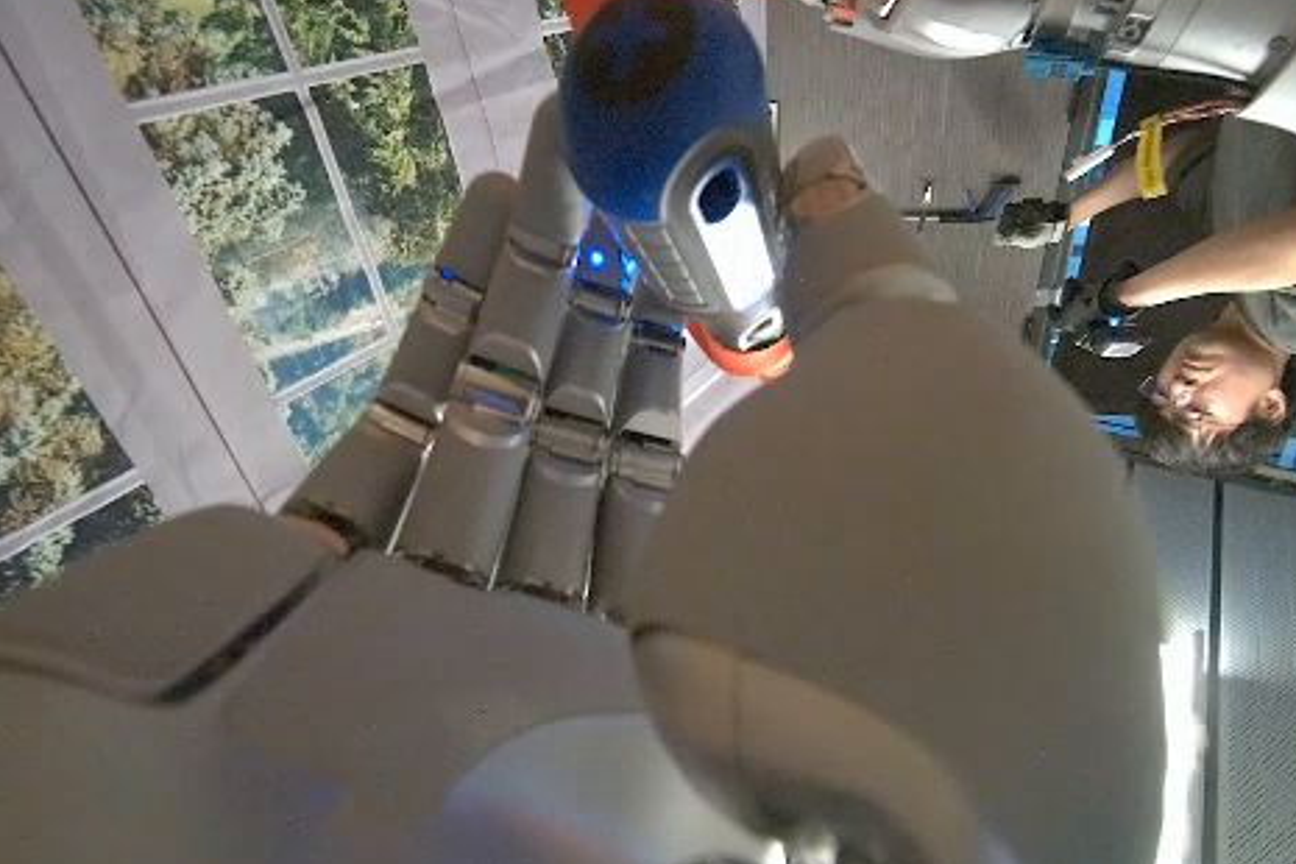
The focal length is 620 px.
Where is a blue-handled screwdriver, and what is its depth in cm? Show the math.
Position in the image: (678, 176)
Opposite edges: (571, 174), (774, 160)
Apparent span = √((774 − 571)² + (174 − 160)²) = 203 px
True span ≈ 3.1 cm
Depth = focal length × true span / apparent span = 620 × 3.1 / 203 = 9.5 cm
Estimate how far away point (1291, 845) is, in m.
1.124
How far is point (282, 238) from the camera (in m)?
0.481
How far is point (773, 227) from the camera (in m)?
0.105
